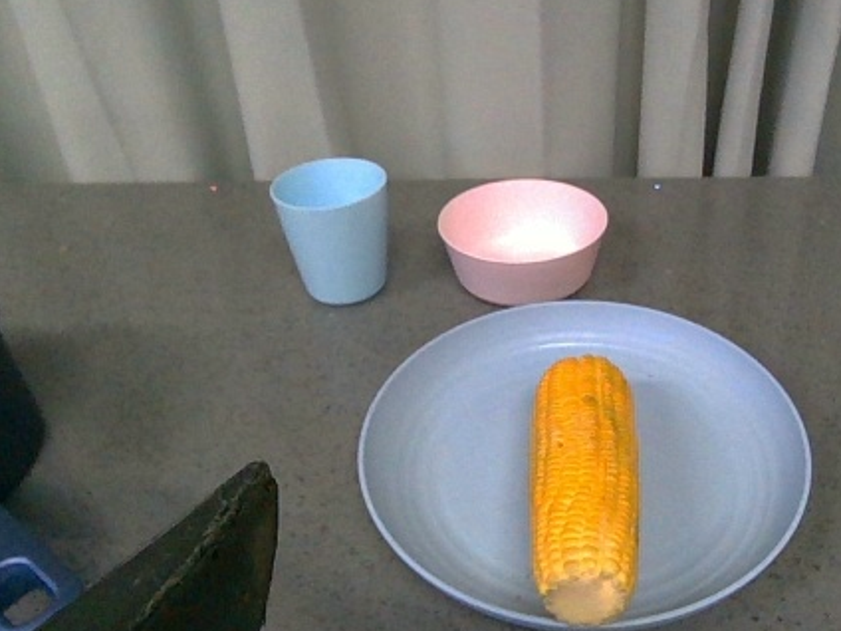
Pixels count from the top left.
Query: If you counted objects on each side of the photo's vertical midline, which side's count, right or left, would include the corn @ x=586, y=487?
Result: right
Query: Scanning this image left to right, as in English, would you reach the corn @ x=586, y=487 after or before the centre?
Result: after
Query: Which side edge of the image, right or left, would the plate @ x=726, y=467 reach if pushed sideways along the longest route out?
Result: left
